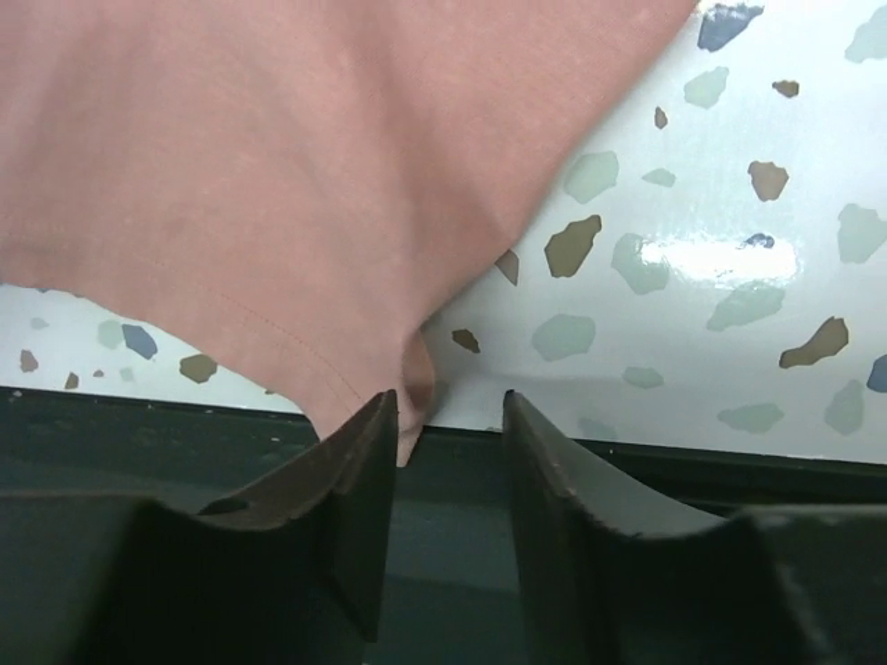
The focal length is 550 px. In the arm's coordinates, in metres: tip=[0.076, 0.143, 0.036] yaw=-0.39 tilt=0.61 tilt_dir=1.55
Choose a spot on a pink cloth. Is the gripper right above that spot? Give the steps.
Pink cloth: at (272, 180)
Spot straight below the gripper: (473, 368)
Error right in the image ≈ -0.061 m
Error up in the image ≈ 0.059 m
Image right, in the arm's axes = (cos(yaw), sin(yaw)) = (cos(-0.39), sin(-0.39)) = (0.925, -0.380)
Image up, in the arm's axes = (-sin(yaw), cos(yaw)) = (0.380, 0.925)
Move = error right × image right + error up × image up = -0.061 × (0.925, -0.380) + 0.059 × (0.380, 0.925) = (-0.034, 0.078) m
New position = tip + move = (0.076, 0.143) + (-0.034, 0.078) = (0.042, 0.221) m
Length of the move = √((-0.034)² + 0.078²) = 0.085 m
Lined up (within 0.02 m)? 0.085 ≥ 0.02, so no
